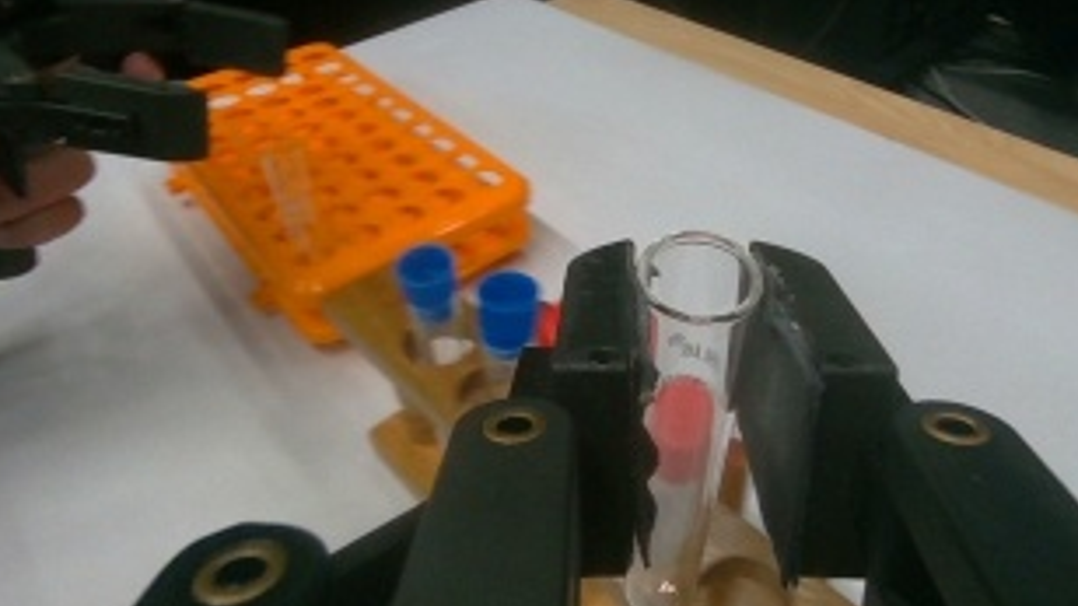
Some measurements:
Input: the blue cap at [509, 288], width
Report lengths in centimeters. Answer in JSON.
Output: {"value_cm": 1.4}
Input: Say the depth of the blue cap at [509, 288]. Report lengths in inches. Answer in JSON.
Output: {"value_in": 7.6}
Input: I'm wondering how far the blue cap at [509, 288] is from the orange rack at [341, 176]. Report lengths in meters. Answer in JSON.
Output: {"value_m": 0.230}
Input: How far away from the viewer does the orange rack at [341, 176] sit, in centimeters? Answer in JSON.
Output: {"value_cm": 38.8}
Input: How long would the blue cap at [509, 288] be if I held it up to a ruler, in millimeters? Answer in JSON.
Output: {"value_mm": 21}
